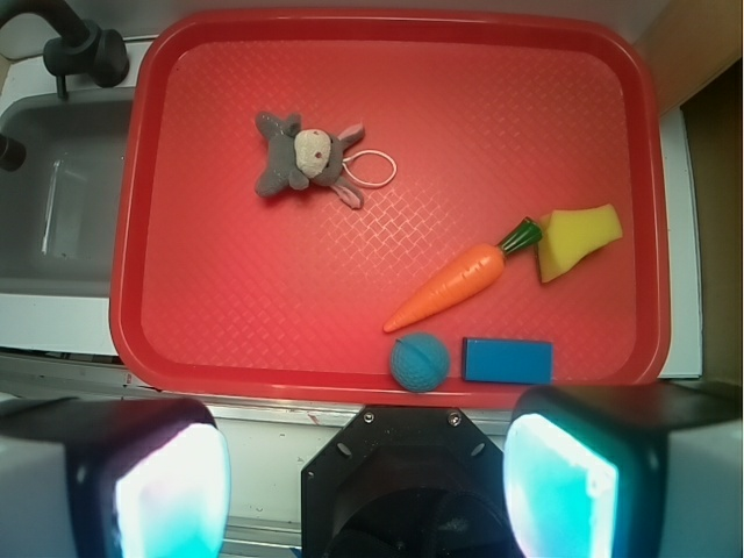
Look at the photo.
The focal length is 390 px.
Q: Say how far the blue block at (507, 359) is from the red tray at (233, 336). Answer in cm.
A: Approximately 20.3 cm.
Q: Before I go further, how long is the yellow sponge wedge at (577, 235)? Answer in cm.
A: Approximately 6.1 cm.
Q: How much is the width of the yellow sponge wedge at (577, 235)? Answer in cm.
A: Approximately 3.7 cm.
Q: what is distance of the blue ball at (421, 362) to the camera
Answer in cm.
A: Approximately 24.9 cm.
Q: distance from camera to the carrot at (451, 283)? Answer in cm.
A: Approximately 27.4 cm.
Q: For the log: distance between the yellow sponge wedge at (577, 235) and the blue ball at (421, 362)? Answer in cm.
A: Approximately 13.8 cm.
